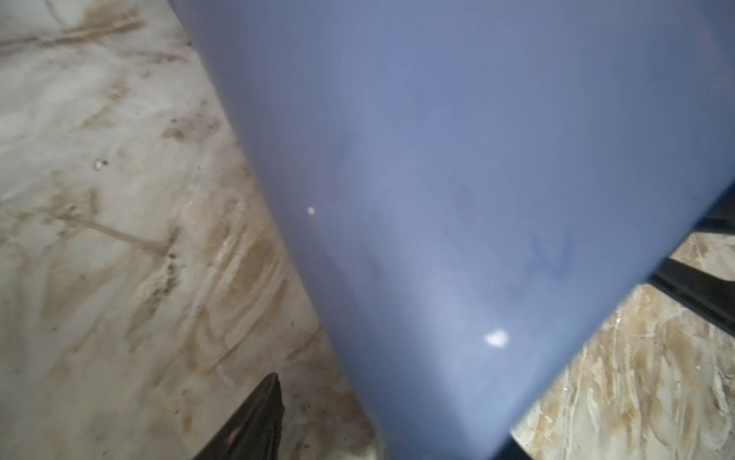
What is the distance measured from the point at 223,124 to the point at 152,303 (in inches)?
2.69

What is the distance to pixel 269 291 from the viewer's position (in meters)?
0.10

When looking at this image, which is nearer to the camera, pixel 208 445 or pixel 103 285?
pixel 208 445

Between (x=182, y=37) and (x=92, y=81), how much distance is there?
0.115 feet

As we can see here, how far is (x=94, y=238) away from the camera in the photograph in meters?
0.09

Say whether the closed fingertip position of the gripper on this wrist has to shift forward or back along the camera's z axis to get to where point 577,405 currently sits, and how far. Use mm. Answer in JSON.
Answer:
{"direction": "forward", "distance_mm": 55}

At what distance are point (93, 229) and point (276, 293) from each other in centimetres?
6.4

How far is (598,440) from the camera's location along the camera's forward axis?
0.500 ft

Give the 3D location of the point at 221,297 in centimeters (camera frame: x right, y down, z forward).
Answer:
(-5.4, 1.9, 9.8)

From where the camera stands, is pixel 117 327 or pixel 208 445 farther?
pixel 117 327

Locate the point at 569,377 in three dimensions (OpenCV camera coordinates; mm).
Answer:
(120, 72, 149)

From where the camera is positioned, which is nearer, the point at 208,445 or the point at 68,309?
the point at 208,445

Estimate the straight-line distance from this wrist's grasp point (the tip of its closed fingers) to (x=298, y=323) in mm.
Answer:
35

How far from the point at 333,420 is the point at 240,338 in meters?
0.05

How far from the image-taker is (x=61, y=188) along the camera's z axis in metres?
0.09

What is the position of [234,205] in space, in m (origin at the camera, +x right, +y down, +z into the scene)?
(-0.051, -0.014, 0.103)

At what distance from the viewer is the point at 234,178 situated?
10.4 centimetres

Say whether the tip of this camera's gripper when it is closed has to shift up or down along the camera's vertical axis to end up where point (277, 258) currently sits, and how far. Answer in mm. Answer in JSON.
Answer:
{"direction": "up", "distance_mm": 45}

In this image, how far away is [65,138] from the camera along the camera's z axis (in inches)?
3.50

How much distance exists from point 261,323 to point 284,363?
0.02 m

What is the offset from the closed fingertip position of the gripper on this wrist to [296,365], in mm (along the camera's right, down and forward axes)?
(-26, -5, 10)

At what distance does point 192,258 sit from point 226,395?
0.05 m

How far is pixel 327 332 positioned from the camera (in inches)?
4.26

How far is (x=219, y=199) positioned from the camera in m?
0.10

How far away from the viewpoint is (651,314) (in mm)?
178
